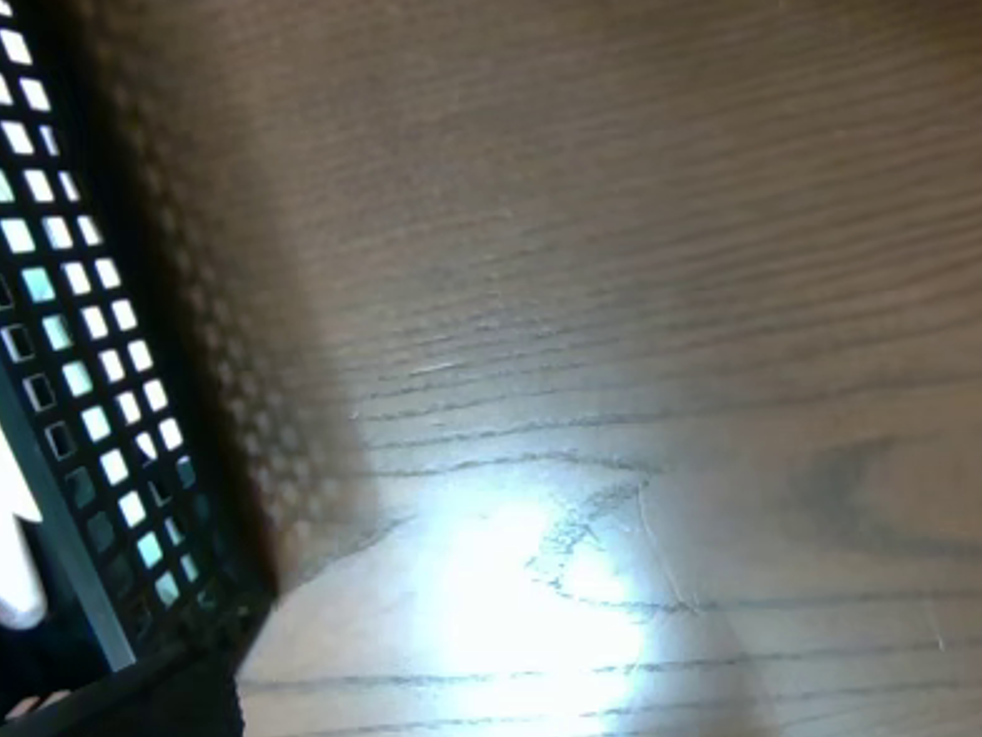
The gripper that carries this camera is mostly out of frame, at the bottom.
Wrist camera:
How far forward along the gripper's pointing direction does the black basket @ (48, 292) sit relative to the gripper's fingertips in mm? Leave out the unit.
121
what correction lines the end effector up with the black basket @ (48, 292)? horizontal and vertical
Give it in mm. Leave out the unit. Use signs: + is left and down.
(+140, -17)
